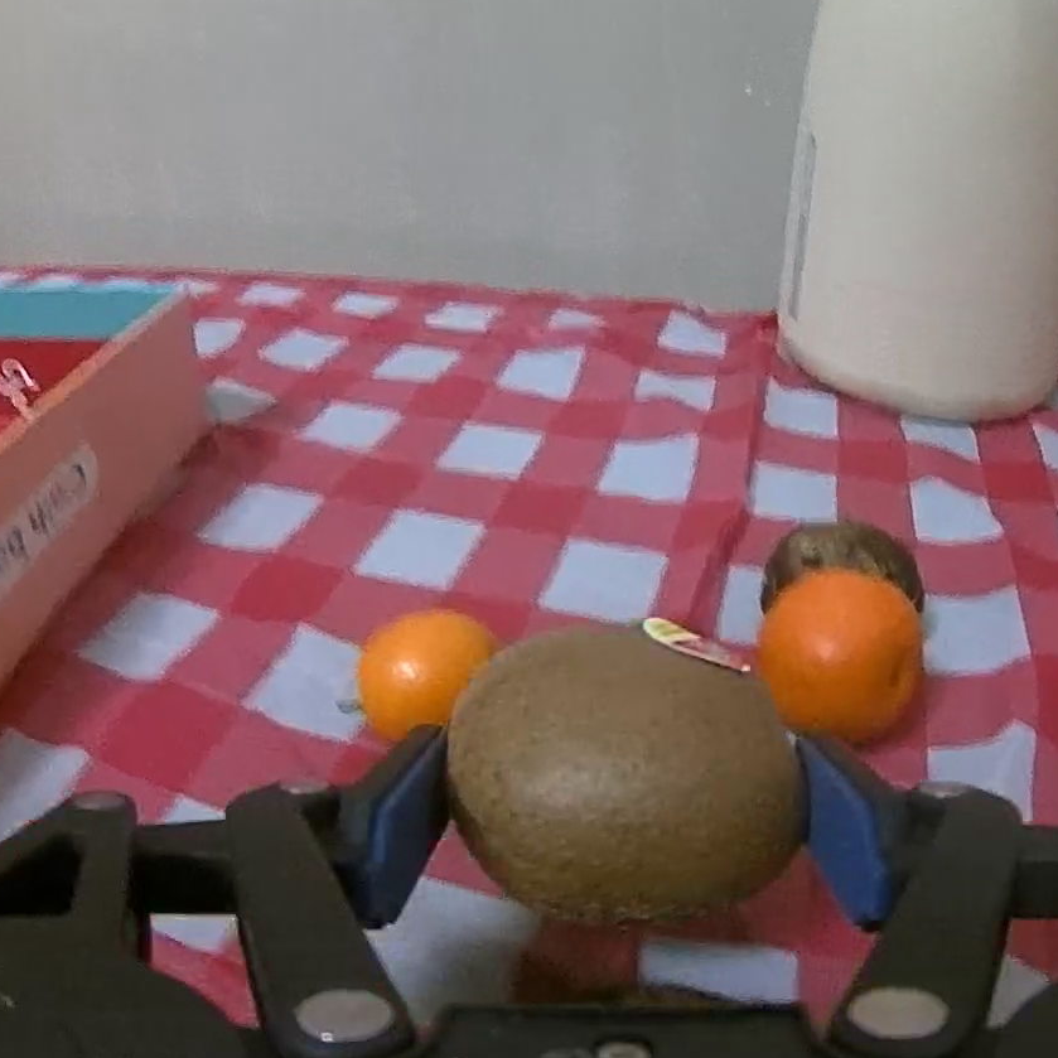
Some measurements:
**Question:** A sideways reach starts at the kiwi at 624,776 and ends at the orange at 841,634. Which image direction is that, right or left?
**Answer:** right

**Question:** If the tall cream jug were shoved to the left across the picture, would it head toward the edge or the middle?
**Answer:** the middle

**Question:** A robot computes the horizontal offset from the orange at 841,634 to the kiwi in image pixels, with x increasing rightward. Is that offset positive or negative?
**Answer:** negative

